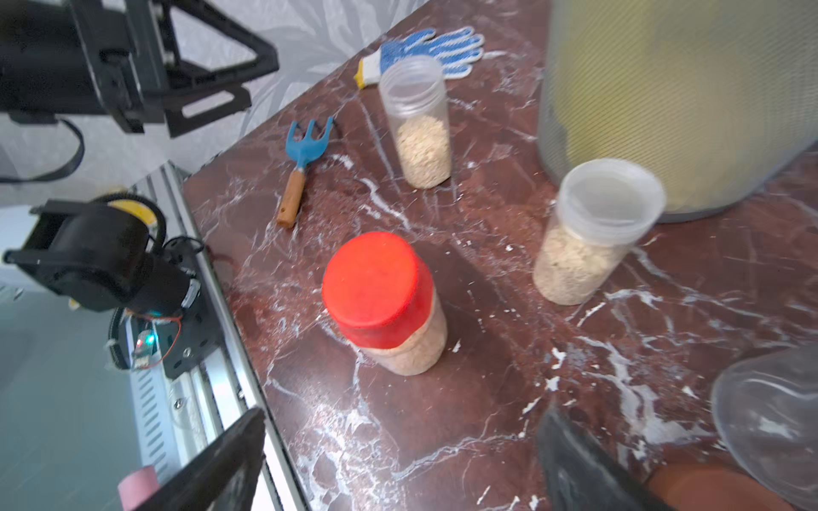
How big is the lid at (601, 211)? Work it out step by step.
Actual size ≈ 5.7 cm
Endpoints: (583, 239), (634, 163)
Size in the image = √((634 − 583)² + (239 − 163)²) = 92 px
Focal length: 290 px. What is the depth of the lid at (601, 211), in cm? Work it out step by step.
Depth = focal length × actual size ÷ size in the image = 290 × 5.7 ÷ 92 = 18.0 cm
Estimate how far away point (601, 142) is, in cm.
24.4
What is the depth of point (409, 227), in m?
0.352
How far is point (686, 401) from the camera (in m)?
0.218
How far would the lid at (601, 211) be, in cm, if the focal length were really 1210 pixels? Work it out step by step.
Depth = focal length × actual size ÷ size in the image = 1210 × 5.7 ÷ 92 = 75.0 cm
